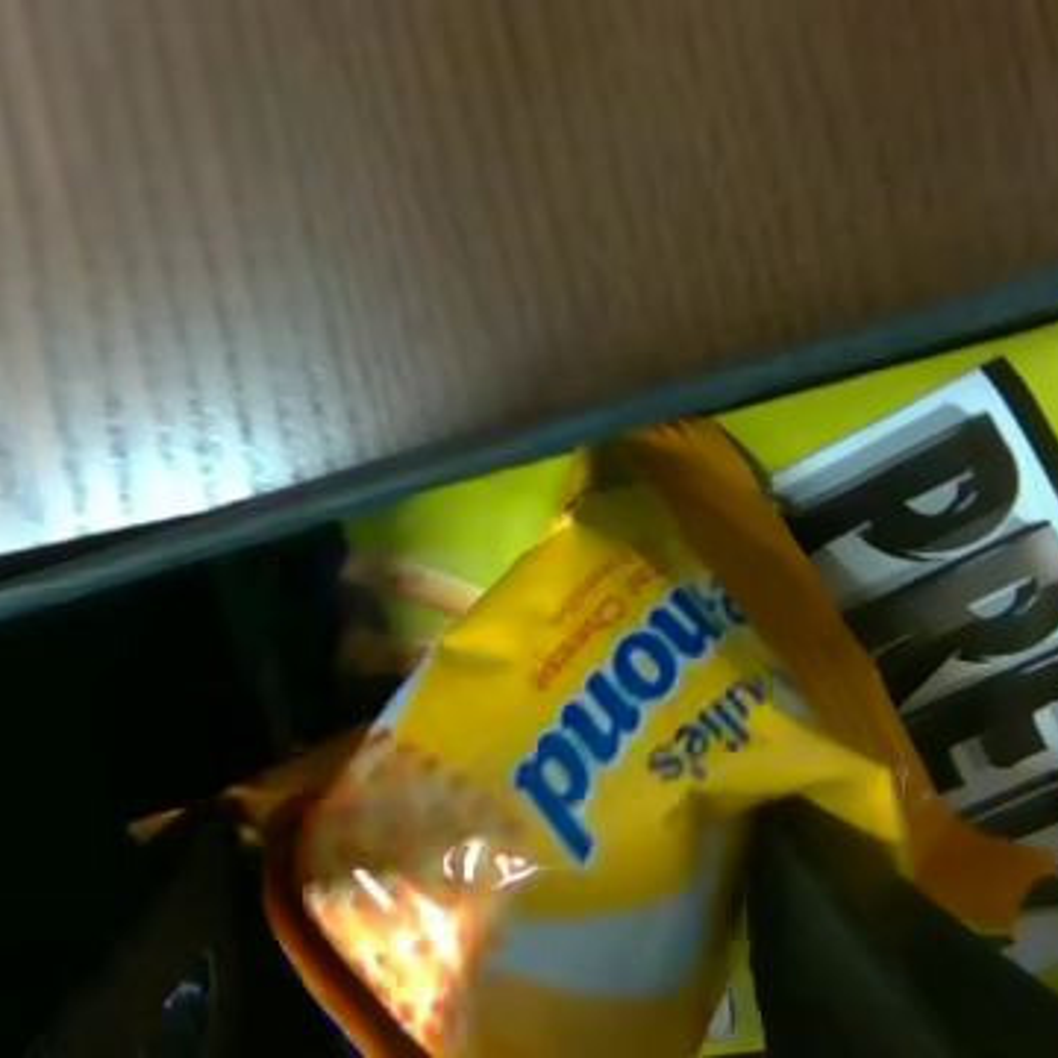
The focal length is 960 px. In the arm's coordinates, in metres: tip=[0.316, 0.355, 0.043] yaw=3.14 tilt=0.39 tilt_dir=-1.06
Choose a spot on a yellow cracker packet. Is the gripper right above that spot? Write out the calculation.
Yellow cracker packet: pixel (551, 747)
Spot straight below the gripper: (479, 874)
Offset right in the image ≈ 0.008 m
Offset up in the image ≈ 0.017 m
Image right, in the arm's axes = (cos(yaw), sin(yaw)) = (cos(3.14), sin(3.14)) = (-1.000, 0.002)
Image up, in the arm's axes = (-sin(yaw), cos(yaw)) = (-0.002, -1.000)
Move = offset right · image right + offset up · image up = 0.008 · (-1.000, 0.002) + 0.017 · (-0.002, -1.000) = (-0.008, -0.017) m
Target = tip + move = (0.316, 0.355) + (-0.008, -0.017) = (0.308, 0.338) m
Distance to move = √((-0.008)² + (-0.017)²) = 0.019 m
Lined up (within 0.02 m)? 0.019 < 0.02, so yes
